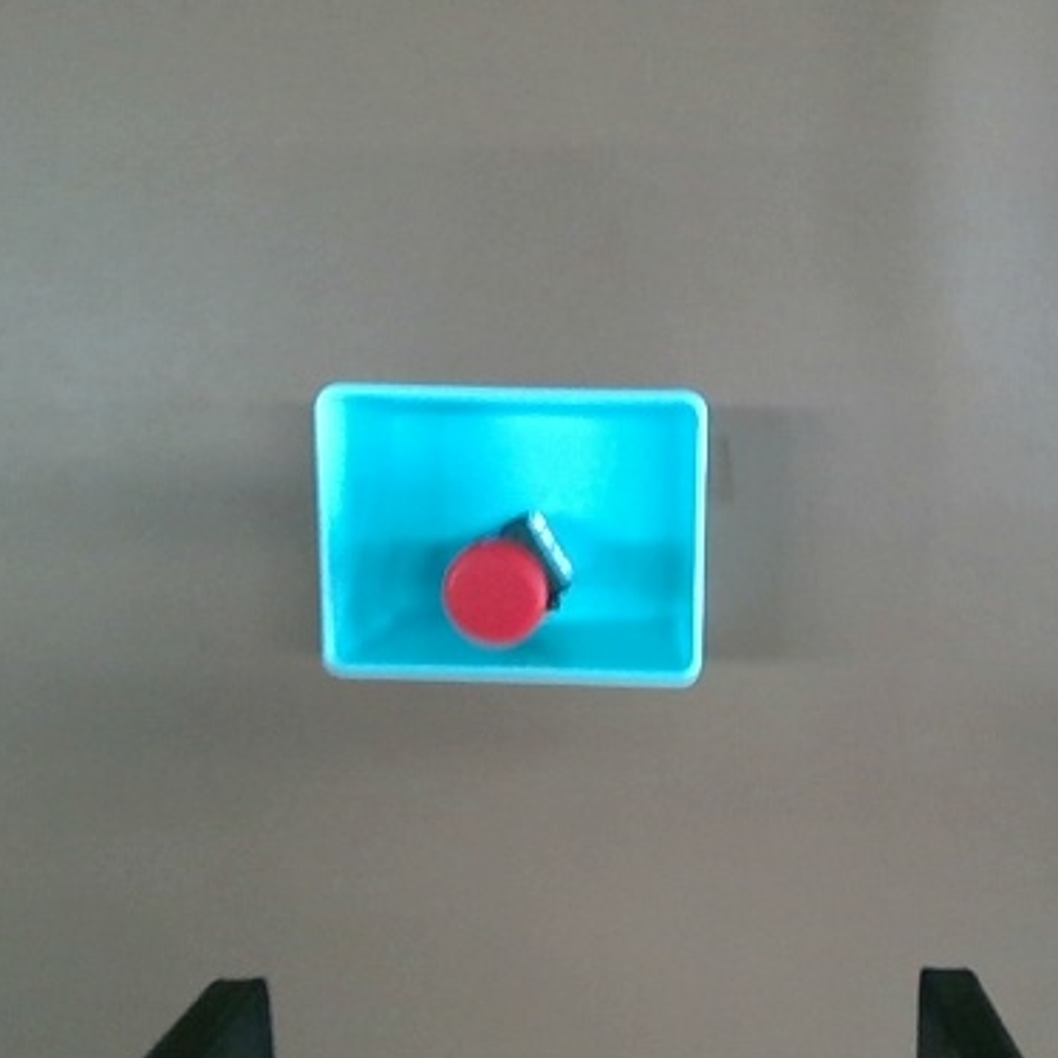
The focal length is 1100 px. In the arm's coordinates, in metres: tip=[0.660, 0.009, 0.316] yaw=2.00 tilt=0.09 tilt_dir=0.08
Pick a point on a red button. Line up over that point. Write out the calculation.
Red button: at (496, 589)
Spot straight below the gripper: (670, 601)
Error right in the picture ≈ -0.061 m
Error up in the picture ≈ 0.020 m
Picture right, in the arm's axes = (cos(yaw), sin(yaw)) = (cos(2.00), sin(2.00)) = (-0.416, 0.909)
Picture up, in the arm's axes = (-sin(yaw), cos(yaw)) = (-0.909, -0.416)
Move = error right × picture right + error up × picture up = -0.061 × (-0.416, 0.909) + 0.020 × (-0.909, -0.416) = (0.007, -0.064) m
Goal = tip + move = (0.660, 0.009) + (0.007, -0.064) = (0.667, -0.055) m
Distance to move = √(0.007² + (-0.064)²) = 0.064 m
Lined up before moving (within 0.02 m)? 0.064 ≥ 0.02, so no
